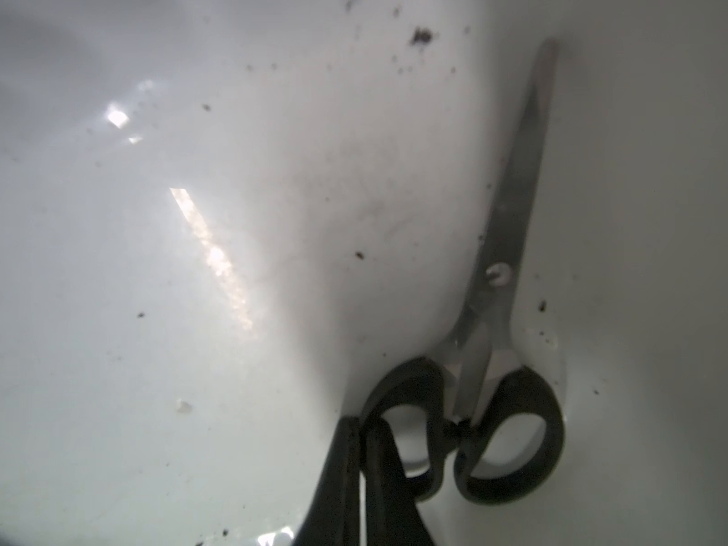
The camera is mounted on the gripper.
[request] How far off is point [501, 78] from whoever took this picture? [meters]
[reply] Approximately 0.059 m.
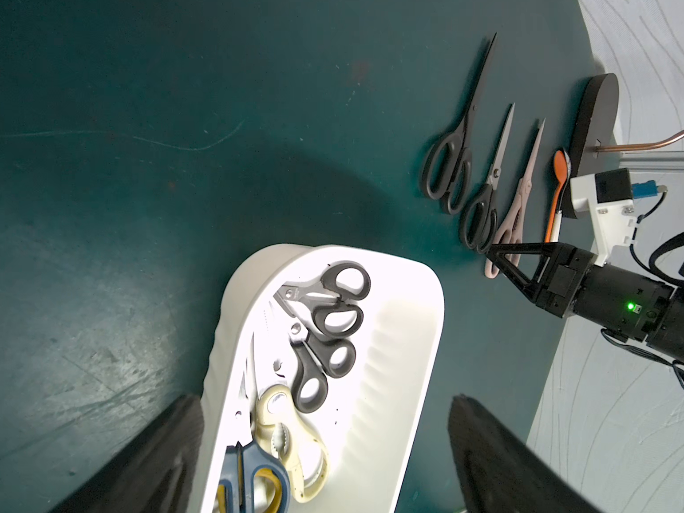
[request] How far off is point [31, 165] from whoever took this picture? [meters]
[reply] Approximately 0.122 m.
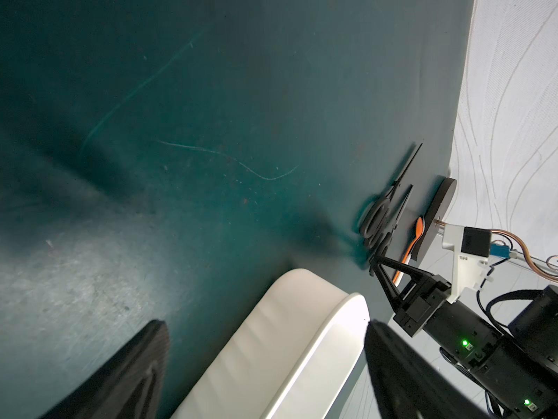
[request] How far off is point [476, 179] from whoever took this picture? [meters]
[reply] Approximately 0.617 m.
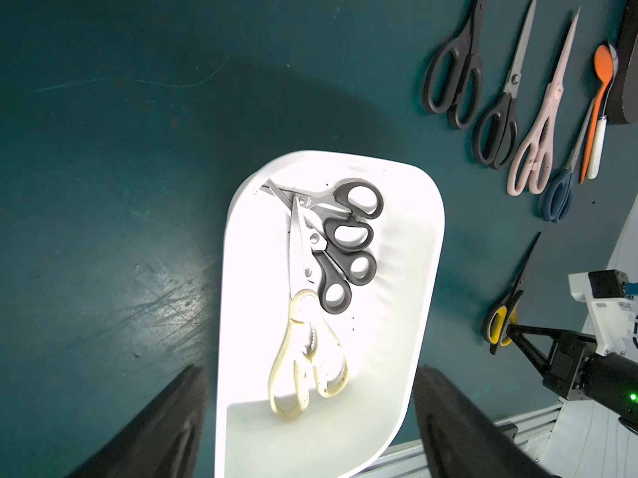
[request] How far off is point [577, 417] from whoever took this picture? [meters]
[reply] Approximately 0.622 m.
